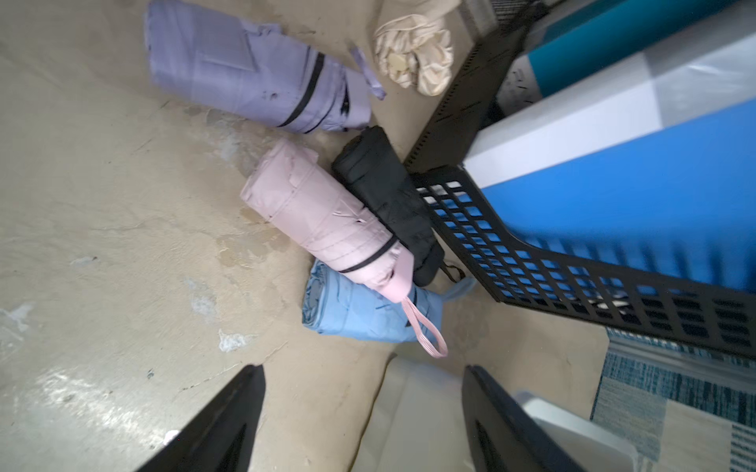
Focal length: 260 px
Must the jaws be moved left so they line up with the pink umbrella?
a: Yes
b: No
a
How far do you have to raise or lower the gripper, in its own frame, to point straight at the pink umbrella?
Up by 9 millimeters.
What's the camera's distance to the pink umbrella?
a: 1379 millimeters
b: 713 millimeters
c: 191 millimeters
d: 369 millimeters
c
